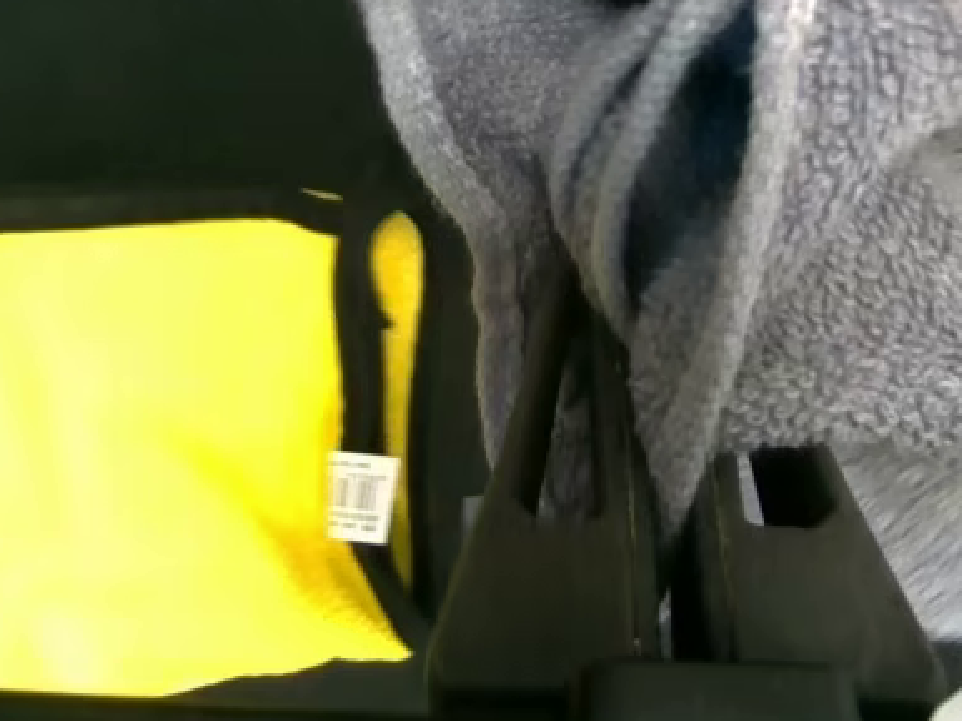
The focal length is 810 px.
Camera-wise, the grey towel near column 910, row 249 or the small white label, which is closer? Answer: The grey towel
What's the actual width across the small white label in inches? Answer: 0.7 inches
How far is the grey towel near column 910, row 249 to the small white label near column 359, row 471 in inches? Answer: 6.3 inches
